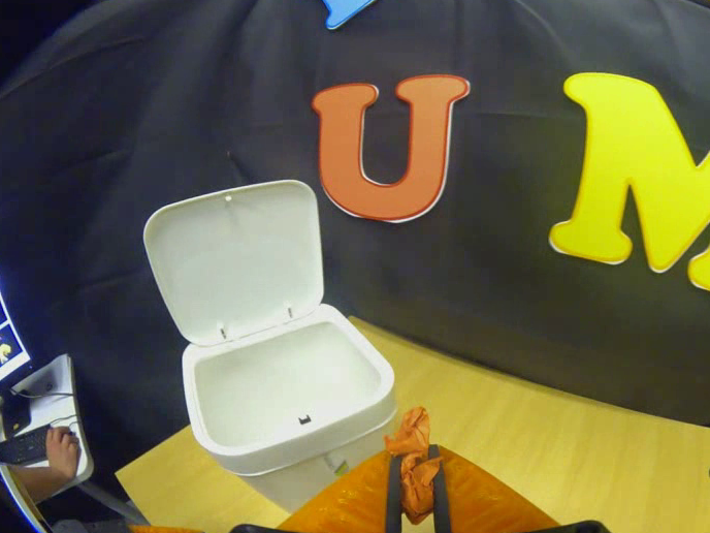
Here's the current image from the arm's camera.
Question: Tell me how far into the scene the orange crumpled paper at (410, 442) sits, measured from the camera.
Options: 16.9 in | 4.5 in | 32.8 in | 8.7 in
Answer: 4.5 in

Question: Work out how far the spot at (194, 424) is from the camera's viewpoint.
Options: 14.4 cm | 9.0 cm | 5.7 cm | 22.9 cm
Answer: 22.9 cm

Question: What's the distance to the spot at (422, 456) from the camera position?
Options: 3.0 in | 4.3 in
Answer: 4.3 in

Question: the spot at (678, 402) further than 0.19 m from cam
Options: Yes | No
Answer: Yes

